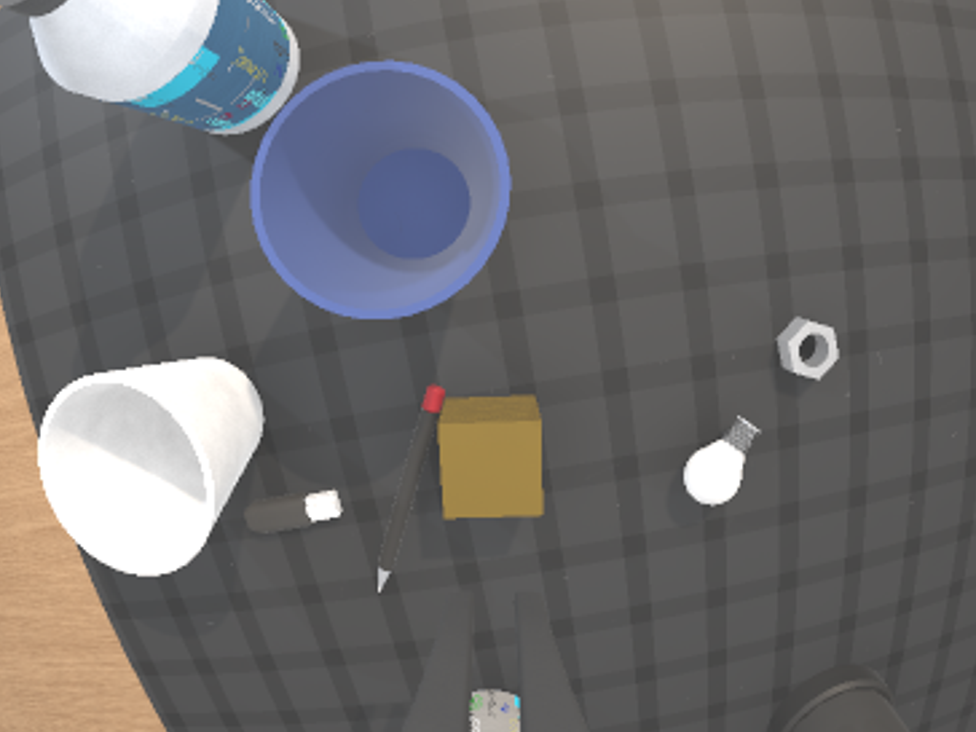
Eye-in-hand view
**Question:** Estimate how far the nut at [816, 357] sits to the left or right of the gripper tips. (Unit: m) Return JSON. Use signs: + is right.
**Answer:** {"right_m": 0.158}

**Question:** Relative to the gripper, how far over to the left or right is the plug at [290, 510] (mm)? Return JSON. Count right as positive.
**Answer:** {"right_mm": -100}

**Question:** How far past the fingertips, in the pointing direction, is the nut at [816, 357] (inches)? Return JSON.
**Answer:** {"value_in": 6.1}

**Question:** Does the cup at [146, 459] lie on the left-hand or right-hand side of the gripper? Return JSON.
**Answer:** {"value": "left"}

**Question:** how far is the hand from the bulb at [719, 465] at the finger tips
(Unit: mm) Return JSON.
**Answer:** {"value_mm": 171}

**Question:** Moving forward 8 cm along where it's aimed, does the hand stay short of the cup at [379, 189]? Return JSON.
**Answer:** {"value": true}

